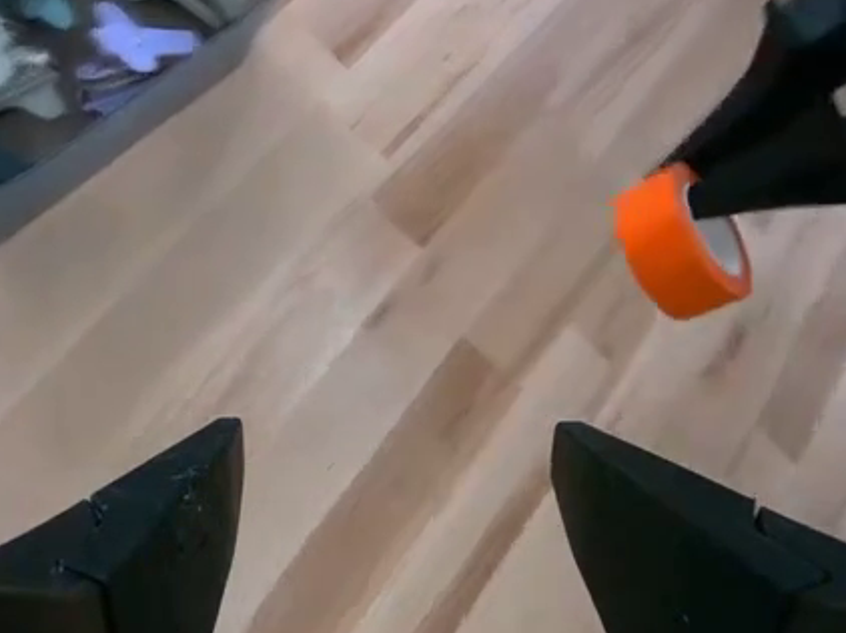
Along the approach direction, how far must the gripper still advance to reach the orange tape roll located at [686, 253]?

The approach depth from the fingertips to the orange tape roll located at [686, 253] is about 14.4 cm.

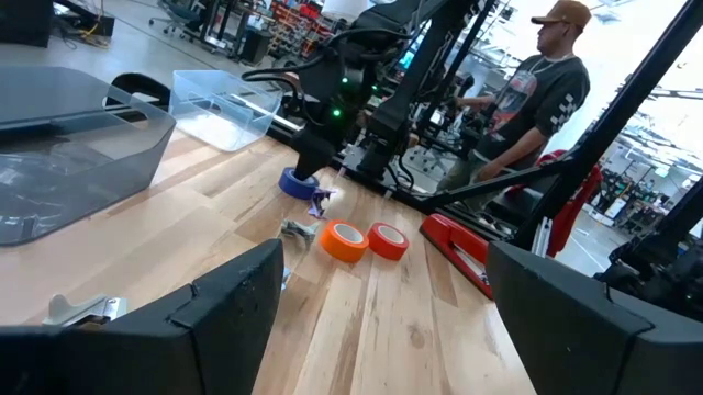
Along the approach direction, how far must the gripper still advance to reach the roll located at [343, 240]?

The approach depth from the fingertips to the roll located at [343, 240] is about 31.4 cm.

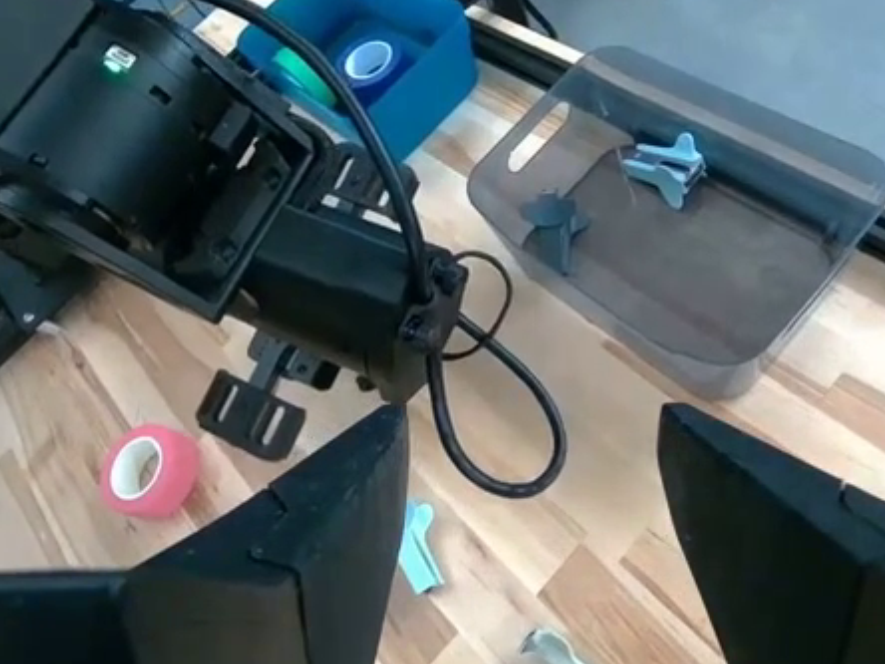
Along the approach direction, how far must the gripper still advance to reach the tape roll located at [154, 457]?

The approach depth from the fingertips to the tape roll located at [154, 457] is about 30.3 cm.

